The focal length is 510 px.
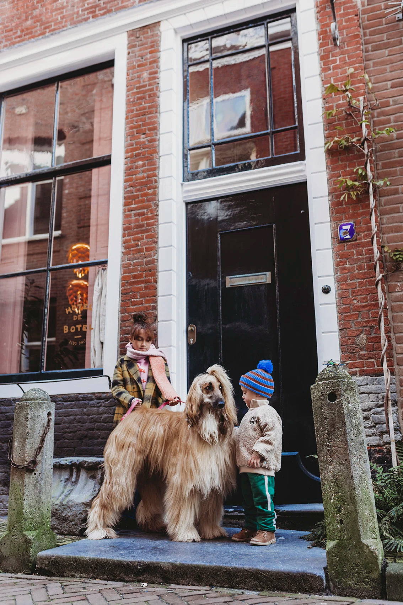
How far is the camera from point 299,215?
5652mm

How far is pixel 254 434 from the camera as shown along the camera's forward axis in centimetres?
376

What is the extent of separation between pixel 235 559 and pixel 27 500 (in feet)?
5.19

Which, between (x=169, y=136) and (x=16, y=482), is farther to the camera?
(x=169, y=136)

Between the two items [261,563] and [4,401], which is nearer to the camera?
[261,563]

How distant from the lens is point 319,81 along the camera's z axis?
18.9ft

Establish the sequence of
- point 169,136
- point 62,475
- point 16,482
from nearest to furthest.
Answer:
1. point 16,482
2. point 62,475
3. point 169,136

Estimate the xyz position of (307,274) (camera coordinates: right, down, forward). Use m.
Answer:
(1.14, -0.31, 5.45)

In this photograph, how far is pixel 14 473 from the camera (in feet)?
12.3

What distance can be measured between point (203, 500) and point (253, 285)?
257 cm

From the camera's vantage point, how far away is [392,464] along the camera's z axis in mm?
4449

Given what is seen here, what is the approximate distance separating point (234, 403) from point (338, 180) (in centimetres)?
286

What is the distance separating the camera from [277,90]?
6.19 m

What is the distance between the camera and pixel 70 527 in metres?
4.40

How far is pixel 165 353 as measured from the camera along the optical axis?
566 centimetres

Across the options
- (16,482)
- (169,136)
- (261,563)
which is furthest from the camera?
(169,136)

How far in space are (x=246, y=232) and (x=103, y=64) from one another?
11.8ft

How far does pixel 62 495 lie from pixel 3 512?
1916mm

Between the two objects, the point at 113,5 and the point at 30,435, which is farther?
the point at 113,5

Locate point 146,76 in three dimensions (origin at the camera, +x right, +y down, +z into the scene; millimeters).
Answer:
(-737, -3008, 6742)

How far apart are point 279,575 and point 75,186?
5.78 m

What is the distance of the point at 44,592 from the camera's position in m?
3.02

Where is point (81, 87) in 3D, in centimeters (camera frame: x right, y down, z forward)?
(-177, -317, 748)
